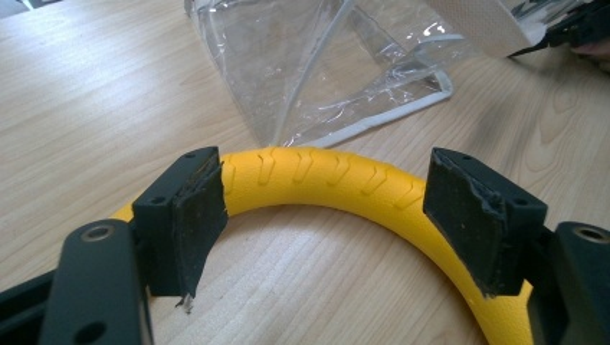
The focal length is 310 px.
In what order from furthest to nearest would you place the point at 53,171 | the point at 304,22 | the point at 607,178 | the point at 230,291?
the point at 304,22
the point at 607,178
the point at 53,171
the point at 230,291

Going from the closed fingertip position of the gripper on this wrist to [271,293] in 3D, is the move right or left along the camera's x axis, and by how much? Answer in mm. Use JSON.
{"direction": "left", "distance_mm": 31}

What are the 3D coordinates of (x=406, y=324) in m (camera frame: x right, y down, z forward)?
(0.063, 0.094, 0.192)

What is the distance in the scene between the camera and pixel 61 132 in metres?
0.25

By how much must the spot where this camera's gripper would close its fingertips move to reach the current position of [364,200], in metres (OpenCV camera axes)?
(0.030, 0.016, 0.095)

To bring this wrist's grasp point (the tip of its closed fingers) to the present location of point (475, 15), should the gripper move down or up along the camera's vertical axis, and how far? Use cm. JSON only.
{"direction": "up", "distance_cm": 9.7}

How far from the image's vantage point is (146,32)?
334 mm

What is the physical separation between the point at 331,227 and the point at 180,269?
6.26 inches

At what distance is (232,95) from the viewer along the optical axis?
29.2 cm

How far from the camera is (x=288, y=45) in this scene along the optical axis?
337 mm

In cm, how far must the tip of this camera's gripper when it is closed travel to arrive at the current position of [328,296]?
11.5

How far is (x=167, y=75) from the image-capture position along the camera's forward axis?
0.30 metres

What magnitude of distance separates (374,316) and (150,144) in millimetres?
211

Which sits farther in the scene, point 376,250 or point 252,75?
point 252,75

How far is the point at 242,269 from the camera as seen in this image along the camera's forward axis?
202 millimetres

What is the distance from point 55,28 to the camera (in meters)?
0.32

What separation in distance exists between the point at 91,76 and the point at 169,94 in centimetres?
7.6

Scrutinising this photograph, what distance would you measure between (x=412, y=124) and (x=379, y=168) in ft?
0.35

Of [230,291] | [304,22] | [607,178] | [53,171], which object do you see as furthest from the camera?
[304,22]

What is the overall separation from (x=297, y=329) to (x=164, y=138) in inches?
7.05

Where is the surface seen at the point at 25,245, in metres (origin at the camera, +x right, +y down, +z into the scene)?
(-0.179, 0.046, 0.198)

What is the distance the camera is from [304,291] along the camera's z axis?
198 millimetres

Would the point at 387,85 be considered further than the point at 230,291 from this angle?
Yes

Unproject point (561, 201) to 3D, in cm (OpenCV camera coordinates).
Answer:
(21.3, 2.4, 25.7)

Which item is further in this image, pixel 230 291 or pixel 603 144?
pixel 603 144

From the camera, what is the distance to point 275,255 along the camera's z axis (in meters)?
0.21

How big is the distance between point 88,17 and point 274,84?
0.742 feet
